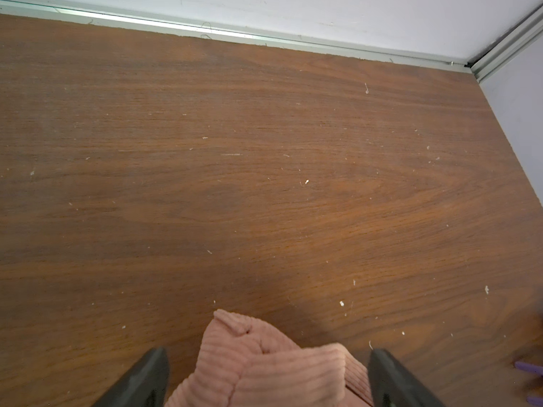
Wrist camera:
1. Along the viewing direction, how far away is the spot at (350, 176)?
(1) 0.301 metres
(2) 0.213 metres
(1)
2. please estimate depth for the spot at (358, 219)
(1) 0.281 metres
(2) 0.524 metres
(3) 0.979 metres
(1)
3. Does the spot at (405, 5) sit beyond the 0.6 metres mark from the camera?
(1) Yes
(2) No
(2)
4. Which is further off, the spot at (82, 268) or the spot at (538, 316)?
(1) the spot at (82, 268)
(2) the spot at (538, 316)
(2)
